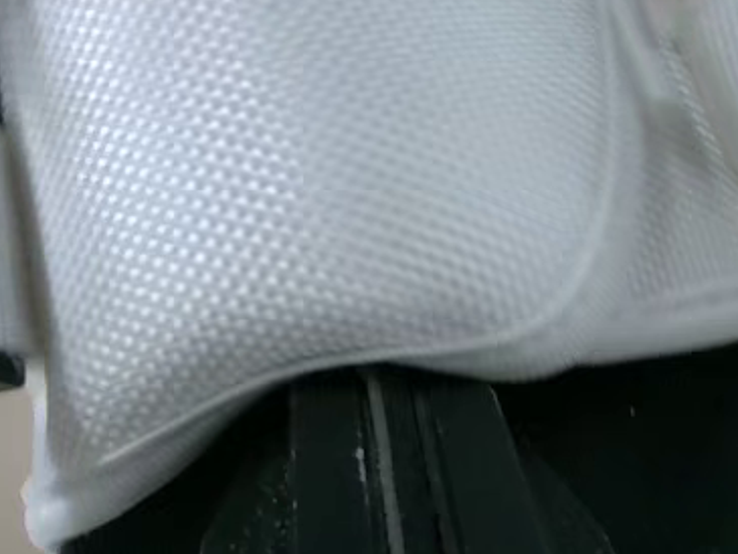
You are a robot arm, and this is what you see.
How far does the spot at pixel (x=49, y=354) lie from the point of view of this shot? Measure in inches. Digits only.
2.9
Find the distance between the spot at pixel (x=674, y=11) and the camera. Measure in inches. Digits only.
4.1
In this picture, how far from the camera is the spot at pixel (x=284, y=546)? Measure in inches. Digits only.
2.4
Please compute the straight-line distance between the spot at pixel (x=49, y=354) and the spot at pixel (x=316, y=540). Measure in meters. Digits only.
0.033
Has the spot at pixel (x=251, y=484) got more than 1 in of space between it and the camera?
yes
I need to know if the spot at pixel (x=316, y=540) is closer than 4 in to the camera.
yes
